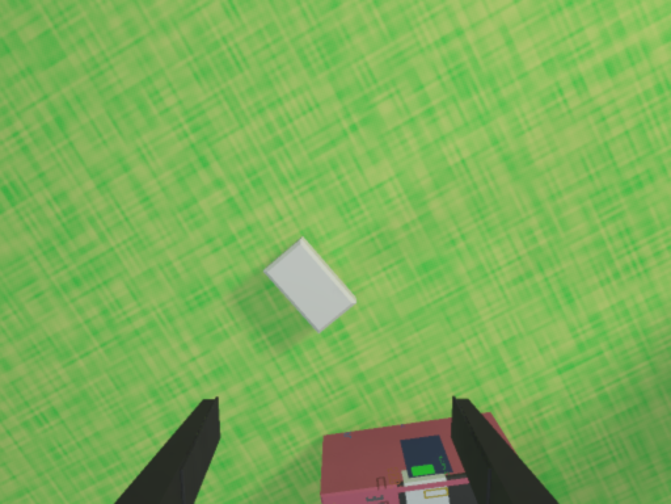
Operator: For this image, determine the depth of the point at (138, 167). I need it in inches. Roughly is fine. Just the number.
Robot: 8
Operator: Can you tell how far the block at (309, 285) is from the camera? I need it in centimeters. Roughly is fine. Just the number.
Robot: 21
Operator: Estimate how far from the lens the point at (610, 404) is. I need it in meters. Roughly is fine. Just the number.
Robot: 0.23
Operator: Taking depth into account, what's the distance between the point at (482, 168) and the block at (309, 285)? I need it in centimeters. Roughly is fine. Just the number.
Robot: 9
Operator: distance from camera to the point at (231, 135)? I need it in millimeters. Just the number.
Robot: 206
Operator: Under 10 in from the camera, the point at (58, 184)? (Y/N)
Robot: Y.
